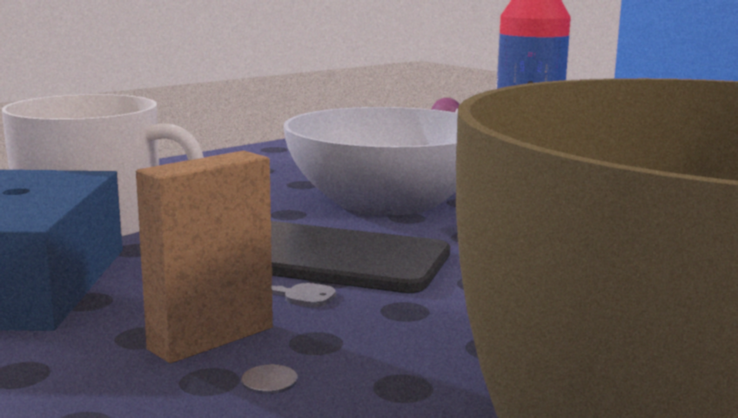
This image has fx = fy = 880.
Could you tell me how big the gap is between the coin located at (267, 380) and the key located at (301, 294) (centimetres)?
approx. 7 cm
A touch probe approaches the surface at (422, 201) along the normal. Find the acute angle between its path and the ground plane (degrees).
approx. 46 degrees
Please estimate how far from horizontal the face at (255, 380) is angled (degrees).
approx. 0 degrees
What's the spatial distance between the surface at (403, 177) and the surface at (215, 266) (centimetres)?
approx. 21 cm
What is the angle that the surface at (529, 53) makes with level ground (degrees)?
approx. 90 degrees
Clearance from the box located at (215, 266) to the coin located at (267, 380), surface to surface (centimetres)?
approx. 3 cm
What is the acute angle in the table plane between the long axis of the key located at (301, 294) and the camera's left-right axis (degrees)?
approx. 21 degrees
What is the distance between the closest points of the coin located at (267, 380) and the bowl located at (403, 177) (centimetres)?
approx. 21 cm
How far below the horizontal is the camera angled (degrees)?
approx. 16 degrees
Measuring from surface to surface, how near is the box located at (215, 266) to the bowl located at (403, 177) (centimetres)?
approx. 16 cm
